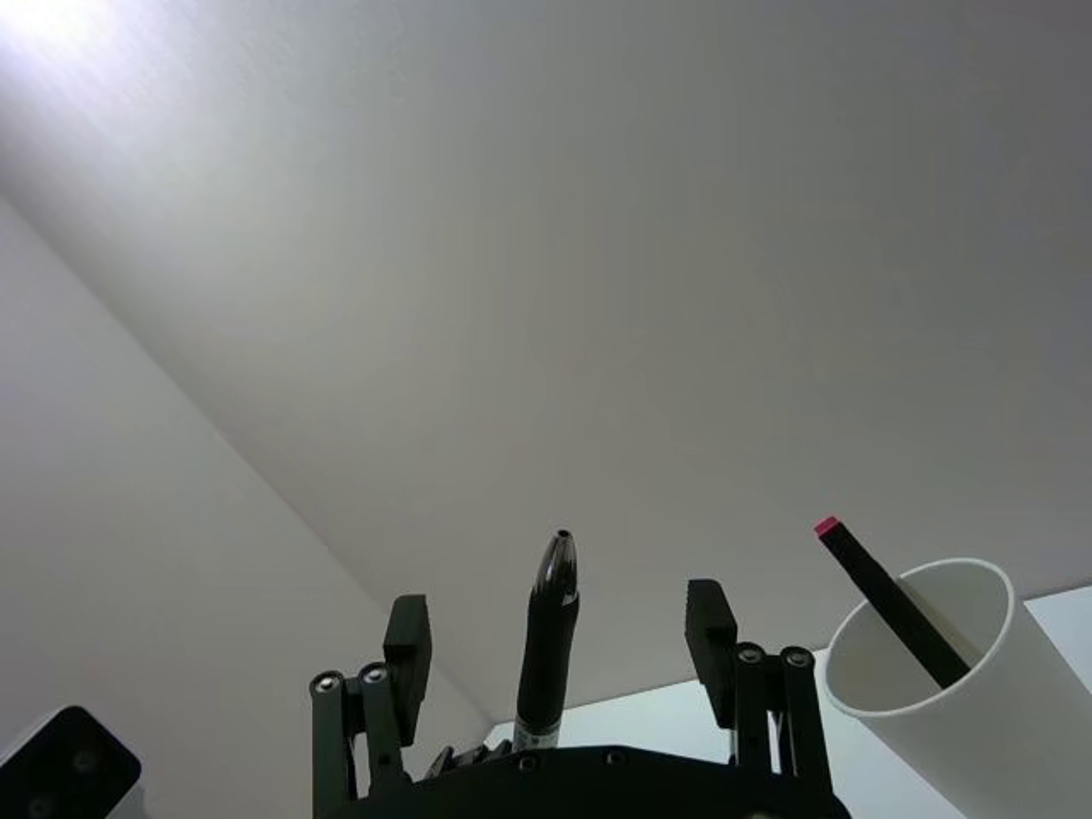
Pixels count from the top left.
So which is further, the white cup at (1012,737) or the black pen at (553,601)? white cup
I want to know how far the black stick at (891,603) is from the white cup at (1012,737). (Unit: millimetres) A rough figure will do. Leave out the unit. 76
